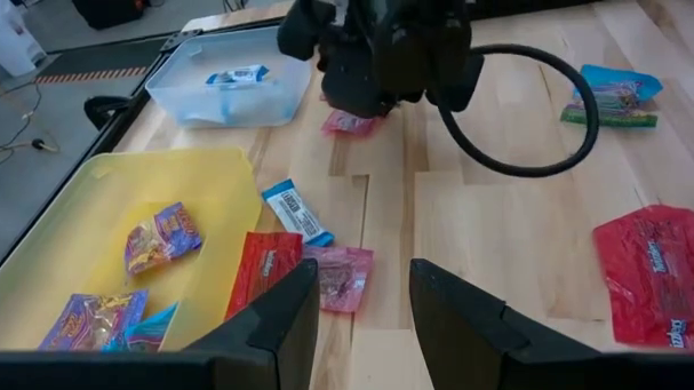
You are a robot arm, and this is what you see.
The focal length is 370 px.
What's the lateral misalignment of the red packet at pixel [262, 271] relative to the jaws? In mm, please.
Left: 67 mm.
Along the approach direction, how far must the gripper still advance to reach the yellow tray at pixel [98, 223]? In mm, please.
263 mm.
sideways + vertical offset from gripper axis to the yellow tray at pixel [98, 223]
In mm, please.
Left: 257 mm and down: 92 mm.
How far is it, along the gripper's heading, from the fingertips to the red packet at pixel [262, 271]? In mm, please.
171 mm.
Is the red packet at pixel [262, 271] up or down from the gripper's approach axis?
Down.
